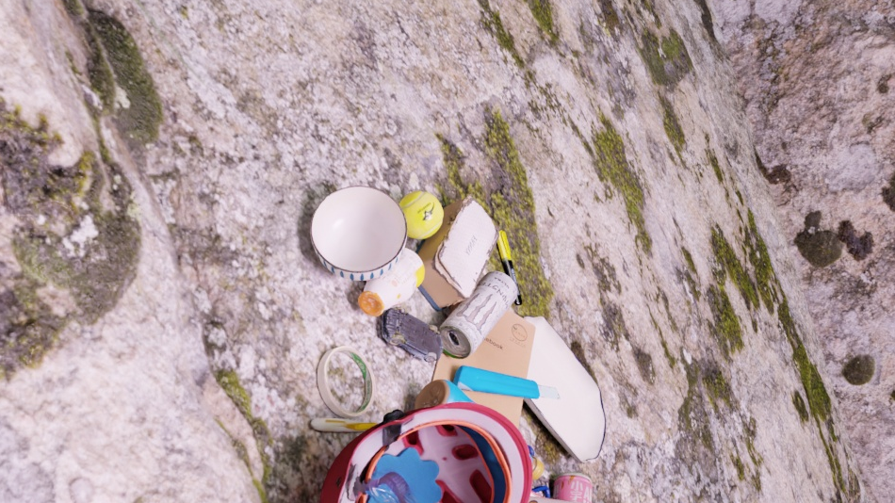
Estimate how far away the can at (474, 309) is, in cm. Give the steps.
Edges: (509, 276), (445, 353)
True size parallel to the image plane: about 14.1 cm
Apparent size = sqrt((509 - 445)^2 + (353 - 276)^2) = 100 px
Focal length: about 860 px
Depth = focal length * true size / apparent size = 860 * 14.1 / 100 = 121.3 cm
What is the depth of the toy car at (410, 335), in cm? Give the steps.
Edges: (379, 320), (442, 350)
True size parallel to the image plane: about 9.1 cm
Apparent size = sqrt((442 - 379)^2 + (350 - 320)^2) = 70 px
Depth = focal length * true size / apparent size = 860 * 9.1 / 70 = 111.8 cm
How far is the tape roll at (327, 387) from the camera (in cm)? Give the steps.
Edges: (344, 346), (344, 418)
True size parallel to the image plane: about 8.6 cm
Apparent size = 418 - 346 = 72 px
Depth = focal length * true size / apparent size = 860 * 8.6 / 72 = 102.7 cm
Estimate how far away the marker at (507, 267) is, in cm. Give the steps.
Edges: (498, 230), (518, 305)
True size parallel to the image plane: about 12.4 cm
Apparent size = sqrt((518 - 498)^2 + (305 - 230)^2) = 78 px
Depth = focal length * true size / apparent size = 860 * 12.4 / 78 = 136.7 cm
